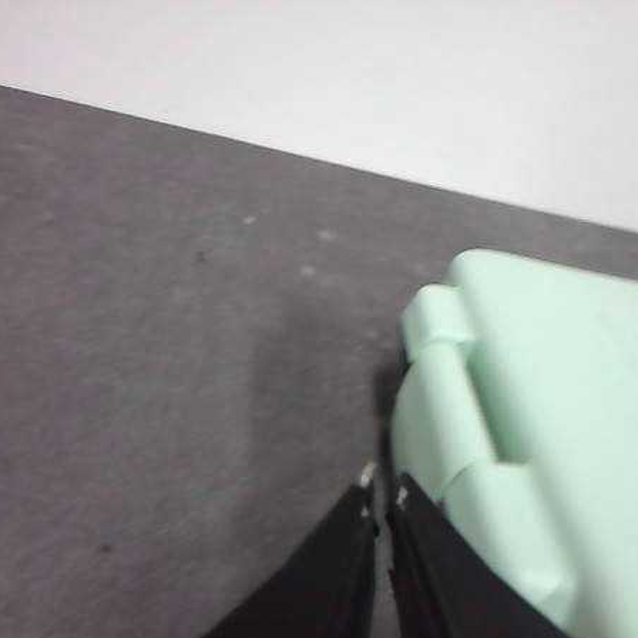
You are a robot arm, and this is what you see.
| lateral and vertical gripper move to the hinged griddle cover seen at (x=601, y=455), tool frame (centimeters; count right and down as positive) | +7.4, +4.4 |
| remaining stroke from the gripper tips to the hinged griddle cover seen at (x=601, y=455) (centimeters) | 9.1 |
